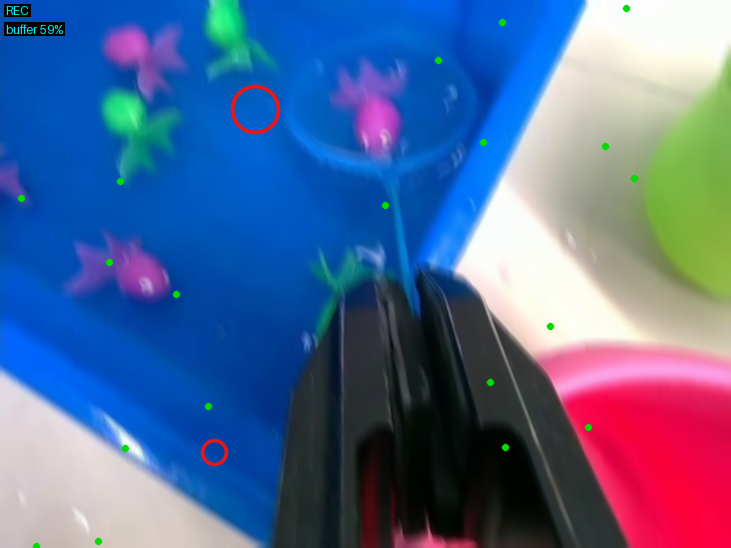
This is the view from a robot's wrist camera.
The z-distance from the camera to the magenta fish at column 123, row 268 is 161 mm.
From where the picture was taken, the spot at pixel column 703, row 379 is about 99 mm away.
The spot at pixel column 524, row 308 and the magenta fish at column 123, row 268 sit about 161 mm from each other.
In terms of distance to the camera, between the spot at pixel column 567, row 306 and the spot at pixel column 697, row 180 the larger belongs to the spot at pixel column 567, row 306.
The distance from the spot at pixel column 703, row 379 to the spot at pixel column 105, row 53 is 250 mm.
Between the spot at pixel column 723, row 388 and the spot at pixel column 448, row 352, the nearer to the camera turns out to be the spot at pixel column 448, row 352.
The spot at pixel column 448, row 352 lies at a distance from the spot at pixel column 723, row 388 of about 80 mm.
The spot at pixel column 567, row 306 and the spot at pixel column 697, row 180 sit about 67 mm from each other.
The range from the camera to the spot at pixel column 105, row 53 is 198 mm.
